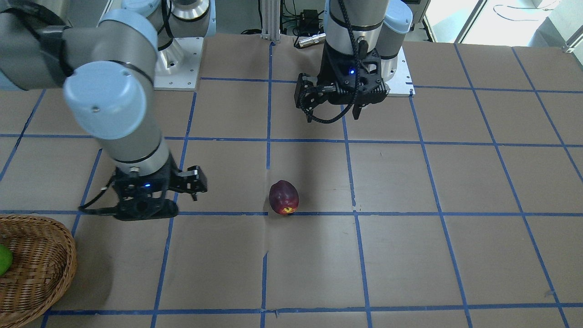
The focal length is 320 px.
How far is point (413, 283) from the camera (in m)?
0.78
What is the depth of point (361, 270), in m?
0.79
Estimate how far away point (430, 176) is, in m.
0.94
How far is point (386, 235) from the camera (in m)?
0.84
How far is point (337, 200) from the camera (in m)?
0.88
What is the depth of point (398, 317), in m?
0.74
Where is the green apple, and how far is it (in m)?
(6, 257), 0.717 m
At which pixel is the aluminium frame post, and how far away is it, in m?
(271, 9), 1.090 m
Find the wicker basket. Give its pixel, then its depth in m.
(41, 271), 0.739 m
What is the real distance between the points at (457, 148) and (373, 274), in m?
0.49
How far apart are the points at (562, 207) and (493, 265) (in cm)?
30.2
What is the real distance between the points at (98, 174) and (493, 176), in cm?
114.6
